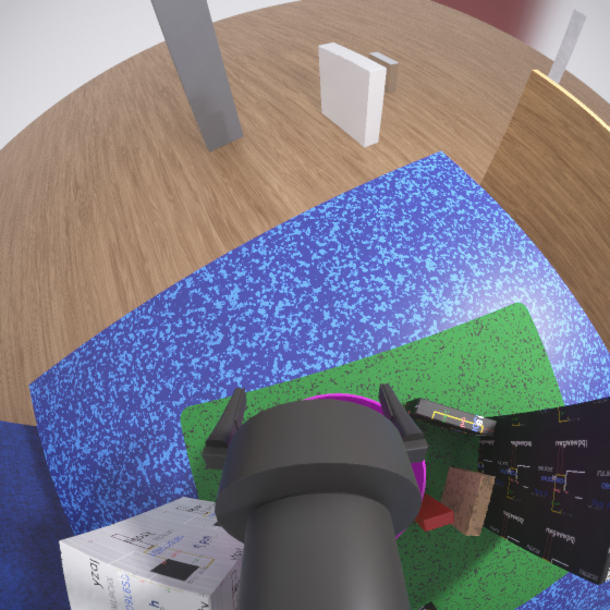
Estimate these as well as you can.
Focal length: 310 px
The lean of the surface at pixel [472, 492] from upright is 1 deg.
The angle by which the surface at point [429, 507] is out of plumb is 0 deg.
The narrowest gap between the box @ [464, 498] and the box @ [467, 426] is 1.2 inches.
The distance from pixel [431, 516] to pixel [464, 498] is 1.4 inches.
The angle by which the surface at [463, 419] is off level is 0 deg.
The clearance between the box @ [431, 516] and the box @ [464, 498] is 0.5 inches.
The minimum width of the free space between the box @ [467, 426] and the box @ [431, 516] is 2.4 inches.
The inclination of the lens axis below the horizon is 68 deg.
